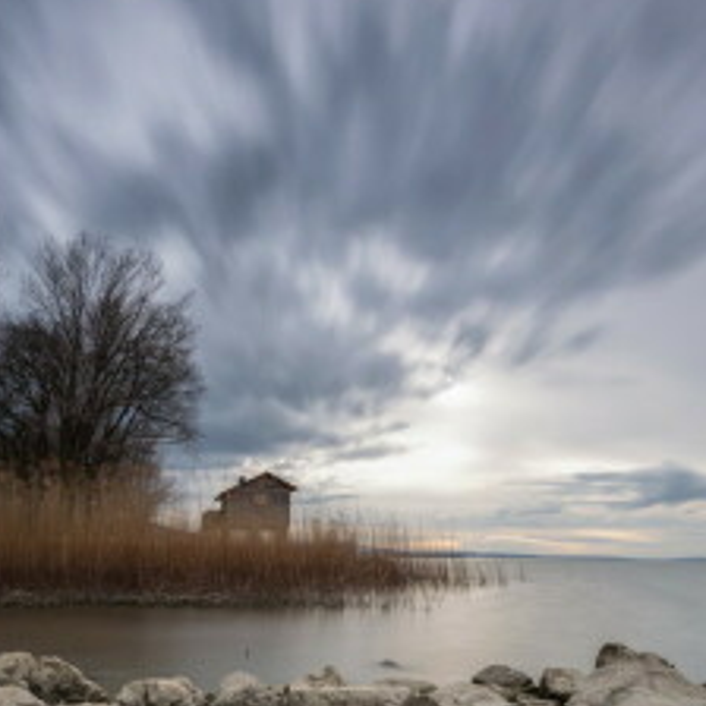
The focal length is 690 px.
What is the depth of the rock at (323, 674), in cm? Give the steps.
Endpoints: (300, 679), (344, 678)
Actual size: about 29.4 cm
Size in pixels = sqrt((344 - 300)^2 + (679 - 678)^2) = 44 px
Depth = focal length * actual size / size in pixels = 690 * 29.4 / 44 = 461.0 cm
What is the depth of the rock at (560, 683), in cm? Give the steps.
Endpoints: (536, 683), (581, 683)
Actual size: about 31.2 cm
Size in pixels = 581 - 536 = 45 px
Depth = focal length * actual size / size in pixels = 690 * 31.2 / 45 = 478.4 cm
